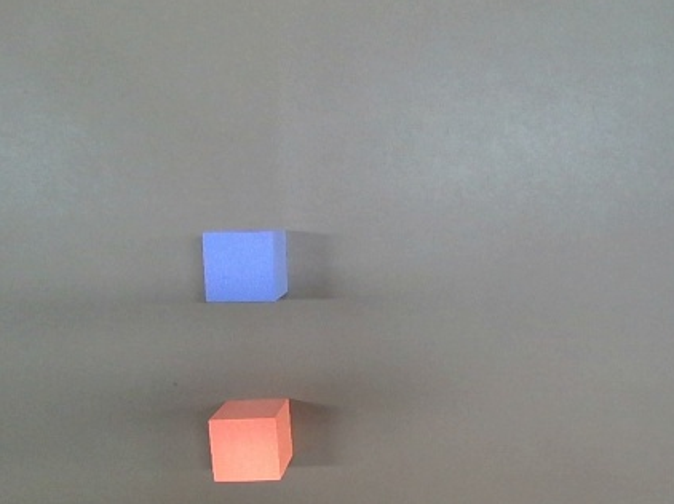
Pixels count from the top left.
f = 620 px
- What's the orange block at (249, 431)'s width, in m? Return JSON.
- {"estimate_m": 0.074}
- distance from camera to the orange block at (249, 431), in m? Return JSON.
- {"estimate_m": 0.554}
